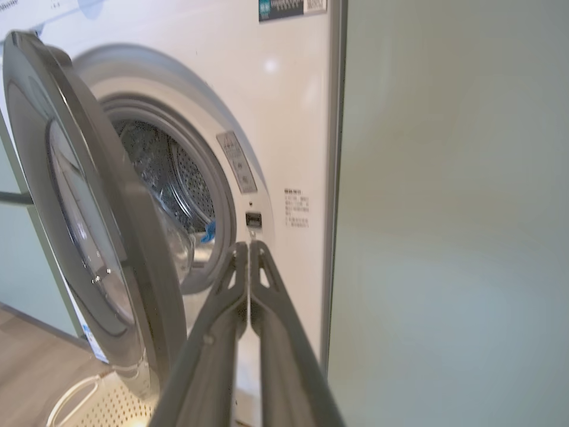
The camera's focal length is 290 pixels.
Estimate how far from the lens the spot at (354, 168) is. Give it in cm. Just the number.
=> 31
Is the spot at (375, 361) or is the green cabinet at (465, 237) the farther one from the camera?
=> spot at (375, 361)
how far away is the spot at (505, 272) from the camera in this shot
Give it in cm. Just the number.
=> 30
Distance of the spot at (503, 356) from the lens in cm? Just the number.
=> 34
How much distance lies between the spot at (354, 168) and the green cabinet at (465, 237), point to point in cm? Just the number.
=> 13
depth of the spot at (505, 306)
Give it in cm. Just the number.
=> 31
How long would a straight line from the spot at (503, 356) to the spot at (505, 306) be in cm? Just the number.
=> 7
